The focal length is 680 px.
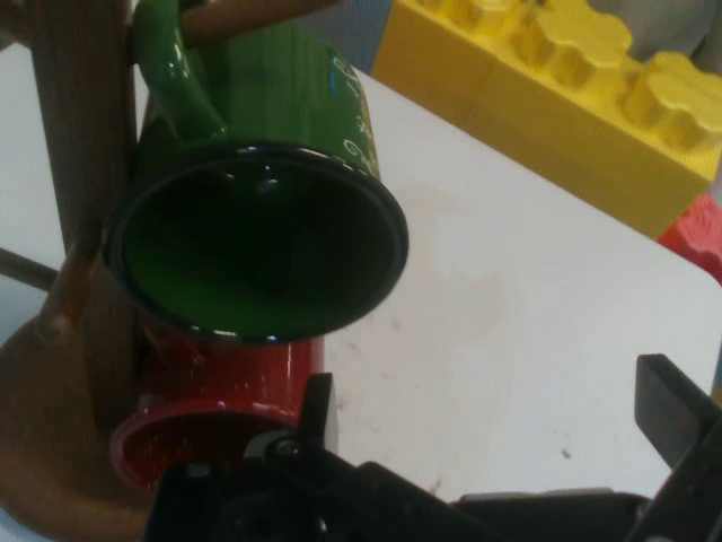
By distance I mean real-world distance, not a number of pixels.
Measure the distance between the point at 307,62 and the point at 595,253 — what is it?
41.2 centimetres

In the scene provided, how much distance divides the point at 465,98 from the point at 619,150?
0.690 ft

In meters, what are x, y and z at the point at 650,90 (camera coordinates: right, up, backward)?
(0.350, 0.218, -0.837)

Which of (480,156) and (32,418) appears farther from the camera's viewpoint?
(480,156)

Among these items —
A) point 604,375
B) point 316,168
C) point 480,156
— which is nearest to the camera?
point 316,168

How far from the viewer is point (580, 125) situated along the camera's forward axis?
87.0 cm

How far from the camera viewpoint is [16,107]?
49.8 cm

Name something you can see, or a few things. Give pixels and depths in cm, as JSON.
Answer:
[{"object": "red mug", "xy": [213, 396], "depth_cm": 27.6}, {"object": "green mug", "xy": [260, 226], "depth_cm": 26.5}]

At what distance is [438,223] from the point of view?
1.780ft

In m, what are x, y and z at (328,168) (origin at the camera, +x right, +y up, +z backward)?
(-0.009, 0.027, -0.184)

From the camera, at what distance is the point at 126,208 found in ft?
0.61

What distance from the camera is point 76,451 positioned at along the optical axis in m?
0.37

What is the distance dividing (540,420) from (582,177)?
1.758ft

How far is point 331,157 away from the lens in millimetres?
184

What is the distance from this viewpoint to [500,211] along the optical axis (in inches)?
22.31

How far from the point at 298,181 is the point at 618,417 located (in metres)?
0.33

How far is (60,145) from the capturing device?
0.20m

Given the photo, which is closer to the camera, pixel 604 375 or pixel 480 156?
pixel 604 375
